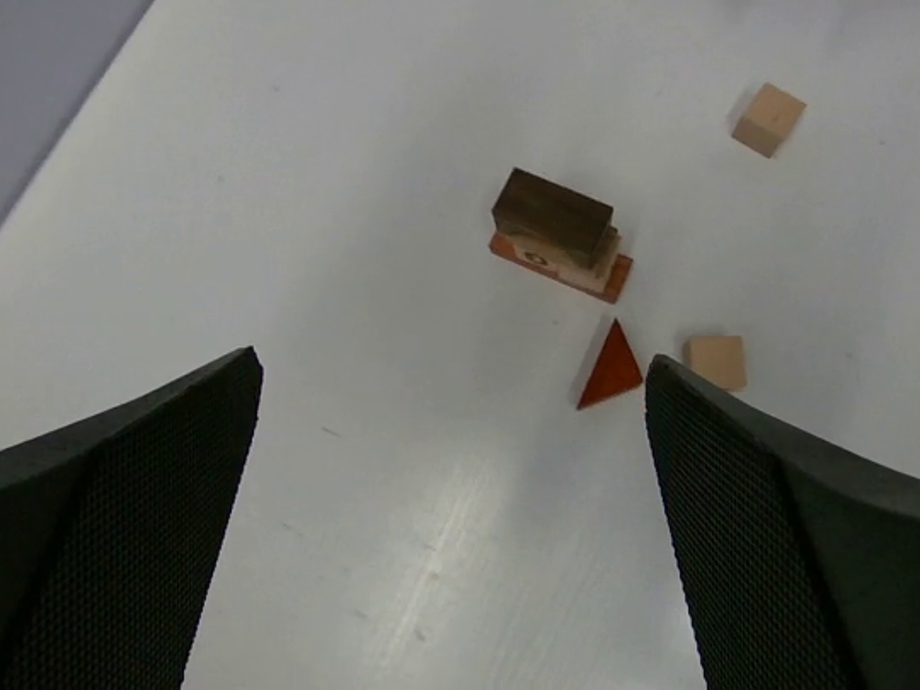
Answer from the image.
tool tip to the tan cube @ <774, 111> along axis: 27.2 centimetres
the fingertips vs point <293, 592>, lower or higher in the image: higher
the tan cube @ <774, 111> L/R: right
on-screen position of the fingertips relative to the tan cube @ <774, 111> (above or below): below
